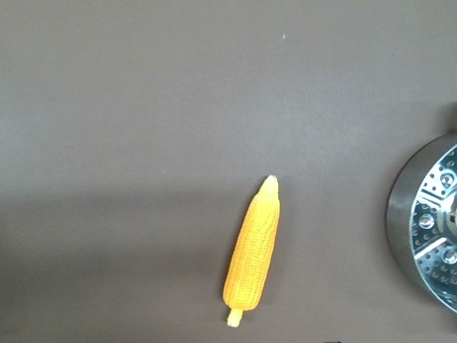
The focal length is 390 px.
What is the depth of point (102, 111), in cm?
51.0
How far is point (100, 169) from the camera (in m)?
0.522
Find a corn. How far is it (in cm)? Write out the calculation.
Position in the image: (246, 276)
Opposite edges: (233, 326), (273, 176)
Size in pixels = √((273 - 233)² + (326 - 176)²) = 155 px
Real size ≈ 21.4 cm
Distance from the camera = focal length · real size / size in pixels = 390 · 21.4 / 155 = 53.8 cm
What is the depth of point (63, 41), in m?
0.498
